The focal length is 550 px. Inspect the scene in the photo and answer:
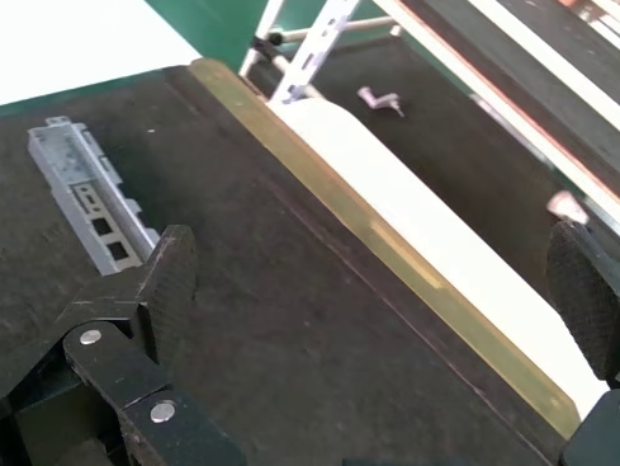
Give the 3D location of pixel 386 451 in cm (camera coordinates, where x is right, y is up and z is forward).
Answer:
(4.8, -13.6, 34.6)

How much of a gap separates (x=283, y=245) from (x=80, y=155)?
0.150 m

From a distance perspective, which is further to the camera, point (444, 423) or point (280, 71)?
point (280, 71)

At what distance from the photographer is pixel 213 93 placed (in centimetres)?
47.1

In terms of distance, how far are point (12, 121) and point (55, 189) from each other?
2.69 inches

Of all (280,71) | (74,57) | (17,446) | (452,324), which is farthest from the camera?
(280,71)

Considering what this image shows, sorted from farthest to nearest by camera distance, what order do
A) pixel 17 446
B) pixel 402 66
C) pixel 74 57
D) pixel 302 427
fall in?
pixel 402 66 > pixel 74 57 > pixel 302 427 > pixel 17 446

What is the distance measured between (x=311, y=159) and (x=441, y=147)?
1025mm

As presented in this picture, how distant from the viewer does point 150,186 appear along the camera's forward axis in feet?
1.288

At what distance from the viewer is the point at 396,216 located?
558mm

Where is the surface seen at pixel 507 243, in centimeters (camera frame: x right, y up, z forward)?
(48.8, -2.5, 133.6)

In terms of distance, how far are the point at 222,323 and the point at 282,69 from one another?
1.002 metres

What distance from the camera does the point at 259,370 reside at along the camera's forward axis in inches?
13.41

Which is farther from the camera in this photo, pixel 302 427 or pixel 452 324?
pixel 452 324

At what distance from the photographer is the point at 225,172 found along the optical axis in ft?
1.417

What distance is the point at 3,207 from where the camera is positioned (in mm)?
335

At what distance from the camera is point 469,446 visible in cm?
37.6

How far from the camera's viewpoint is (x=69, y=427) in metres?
0.106

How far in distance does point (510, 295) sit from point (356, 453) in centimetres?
31.0

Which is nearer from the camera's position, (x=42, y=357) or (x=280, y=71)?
(x=42, y=357)

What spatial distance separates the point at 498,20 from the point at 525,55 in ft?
0.377

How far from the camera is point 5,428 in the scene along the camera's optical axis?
0.096 meters

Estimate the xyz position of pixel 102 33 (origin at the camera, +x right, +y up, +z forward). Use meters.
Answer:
(-0.228, 0.219, 0.608)
